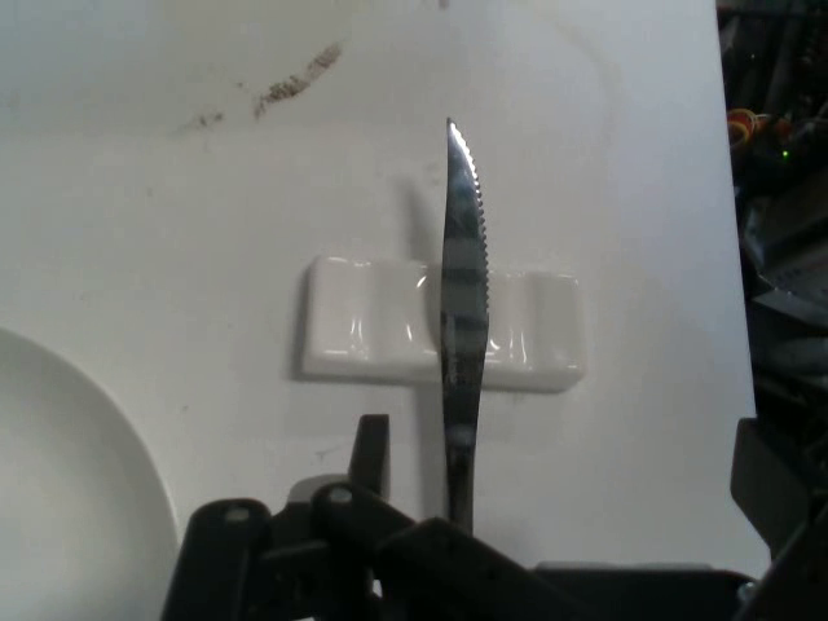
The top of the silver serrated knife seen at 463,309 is 33 mm above the table.
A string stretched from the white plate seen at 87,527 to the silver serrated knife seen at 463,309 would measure 143 mm.
